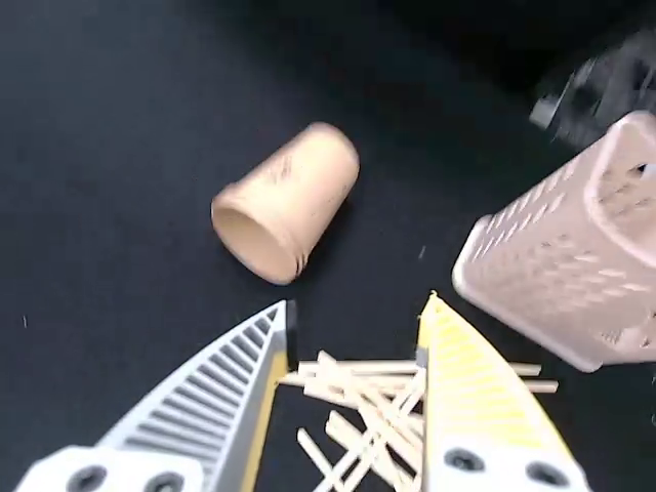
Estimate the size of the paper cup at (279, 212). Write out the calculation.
Real size ≈ 12.7 cm
Endpoints: (236, 256), (350, 142)
Apparent size = sqrt((350 - 236)^2 + (256 - 142)^2) = 161 px
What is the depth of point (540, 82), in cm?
47.8
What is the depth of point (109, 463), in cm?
7.2
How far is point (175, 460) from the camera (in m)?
0.07
